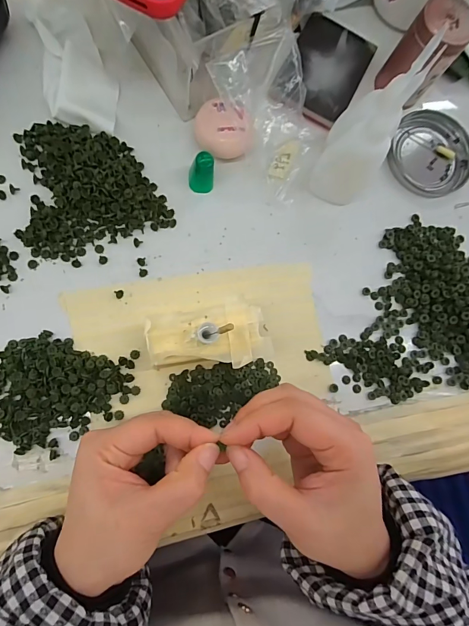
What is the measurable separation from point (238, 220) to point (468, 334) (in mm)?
216

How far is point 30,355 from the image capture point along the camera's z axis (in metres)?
0.24

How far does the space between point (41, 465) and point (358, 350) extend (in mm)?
262

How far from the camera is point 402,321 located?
32.2 centimetres

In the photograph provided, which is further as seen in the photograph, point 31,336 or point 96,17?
point 96,17

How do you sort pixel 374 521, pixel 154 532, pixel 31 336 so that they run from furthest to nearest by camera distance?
1. pixel 31 336
2. pixel 374 521
3. pixel 154 532

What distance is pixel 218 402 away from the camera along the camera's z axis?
27.1cm

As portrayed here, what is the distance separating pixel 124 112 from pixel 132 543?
0.32 metres

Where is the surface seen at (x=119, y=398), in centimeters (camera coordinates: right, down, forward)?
(-9.0, 6.7, 26.0)

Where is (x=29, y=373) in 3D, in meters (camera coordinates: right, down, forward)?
(-0.148, 0.045, 0.240)

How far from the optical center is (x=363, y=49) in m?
0.37

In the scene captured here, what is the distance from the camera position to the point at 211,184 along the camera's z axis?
1.016 feet

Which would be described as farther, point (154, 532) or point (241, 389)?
point (241, 389)

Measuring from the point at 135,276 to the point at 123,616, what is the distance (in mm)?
225

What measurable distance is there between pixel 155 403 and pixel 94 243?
13.5 cm

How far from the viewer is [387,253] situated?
1.103 feet

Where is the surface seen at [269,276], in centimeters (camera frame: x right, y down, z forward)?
(2.6, -2.8, 30.9)

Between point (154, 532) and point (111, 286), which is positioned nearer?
point (154, 532)

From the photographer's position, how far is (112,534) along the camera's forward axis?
17.4 cm

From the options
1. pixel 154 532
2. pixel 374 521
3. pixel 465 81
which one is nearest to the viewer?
pixel 154 532

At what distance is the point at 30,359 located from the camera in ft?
0.80

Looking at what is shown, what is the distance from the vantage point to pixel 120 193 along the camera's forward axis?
0.28m

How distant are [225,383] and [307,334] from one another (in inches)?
3.18
